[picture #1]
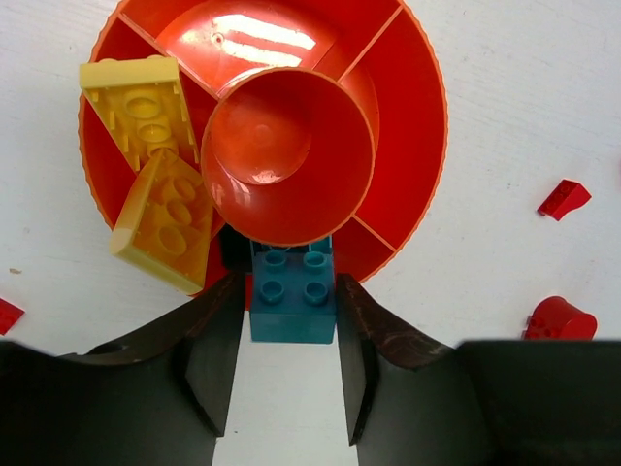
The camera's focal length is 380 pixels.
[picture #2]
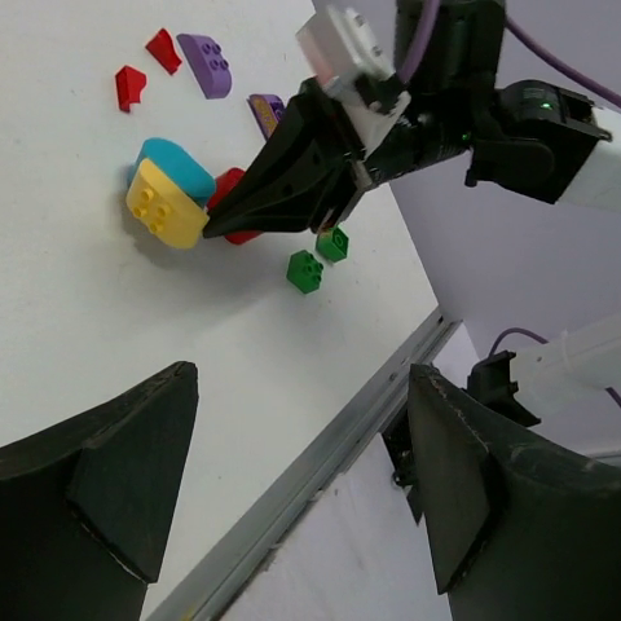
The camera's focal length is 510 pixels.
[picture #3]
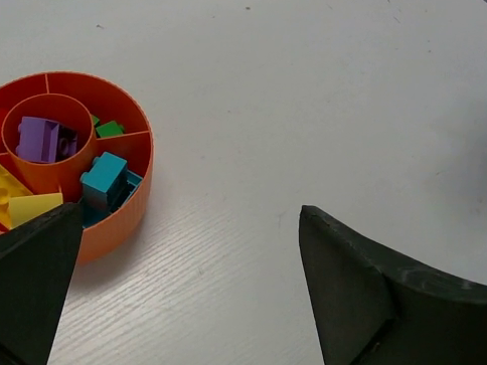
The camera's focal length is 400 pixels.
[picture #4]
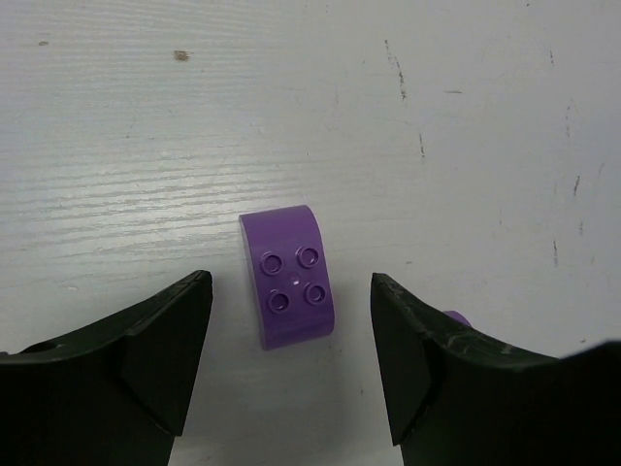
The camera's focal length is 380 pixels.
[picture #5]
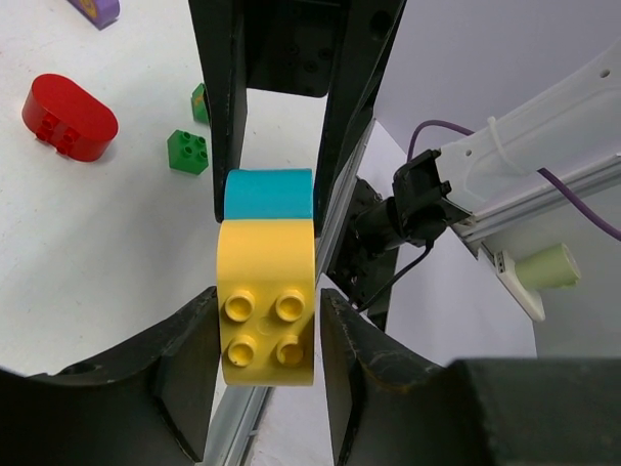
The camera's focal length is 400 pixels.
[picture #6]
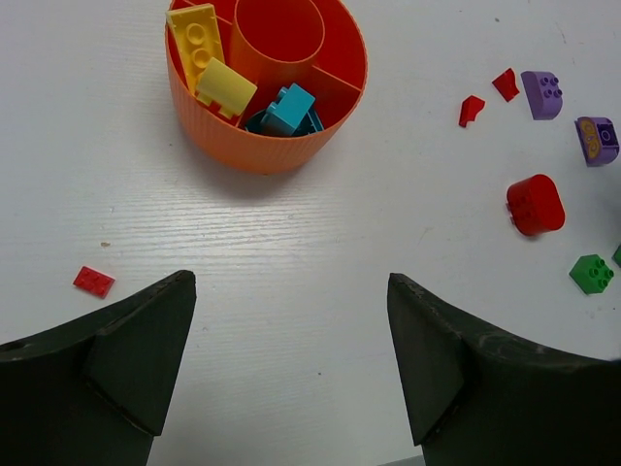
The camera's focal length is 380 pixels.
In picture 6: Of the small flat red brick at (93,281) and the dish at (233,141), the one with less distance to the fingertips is the dish.
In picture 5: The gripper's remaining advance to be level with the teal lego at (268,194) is 26 millimeters.
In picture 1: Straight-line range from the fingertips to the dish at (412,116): 98 millimeters.
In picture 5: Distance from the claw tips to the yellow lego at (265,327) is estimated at 17 millimeters.
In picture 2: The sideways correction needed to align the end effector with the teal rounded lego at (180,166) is 97 millimeters left.
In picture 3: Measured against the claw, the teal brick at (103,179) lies left.
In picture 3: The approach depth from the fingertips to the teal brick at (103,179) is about 91 millimeters.
